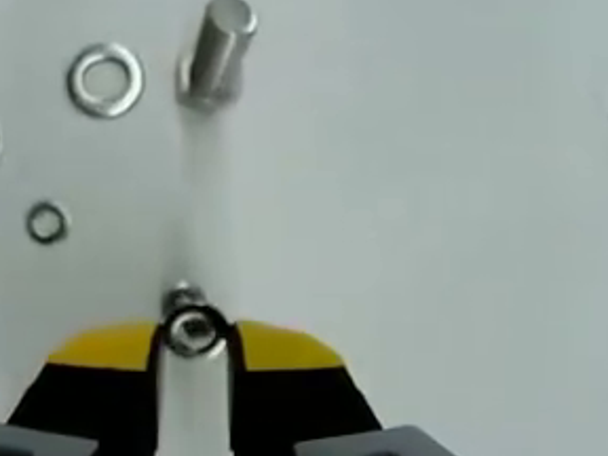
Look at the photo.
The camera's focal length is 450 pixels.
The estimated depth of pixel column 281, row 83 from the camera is 20.9 centimeters.
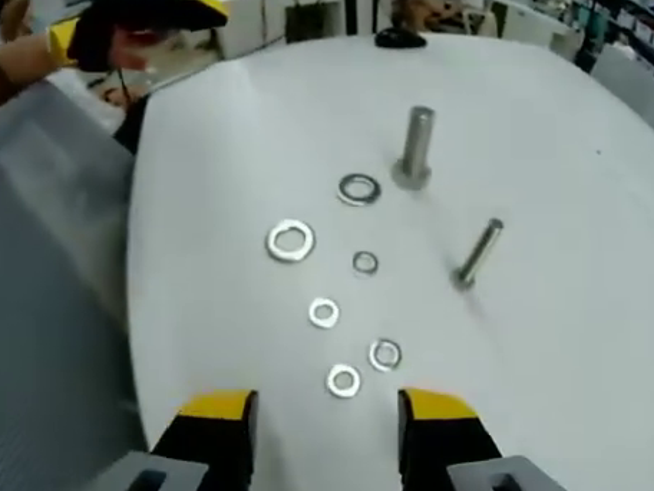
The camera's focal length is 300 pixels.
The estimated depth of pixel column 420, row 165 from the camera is 22.9 centimeters.
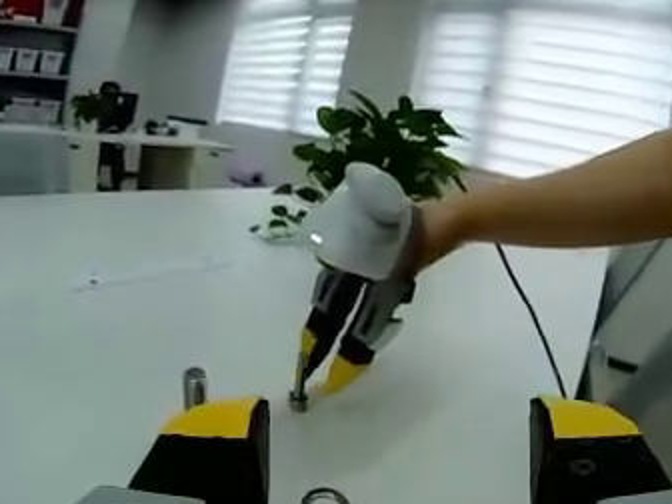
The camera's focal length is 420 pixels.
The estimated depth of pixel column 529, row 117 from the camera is 229.3 centimeters.
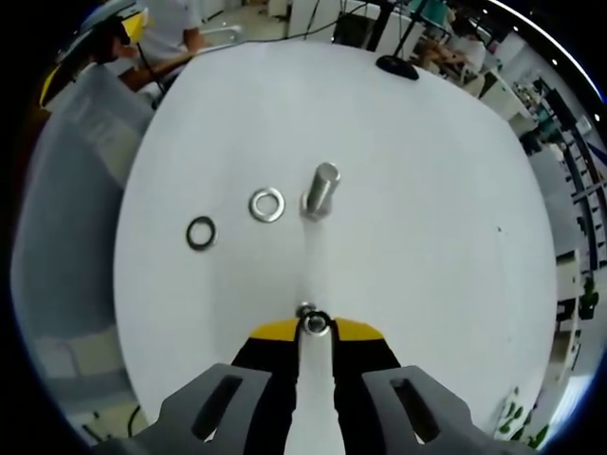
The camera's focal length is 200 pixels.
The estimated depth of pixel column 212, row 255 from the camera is 17.6 centimeters.
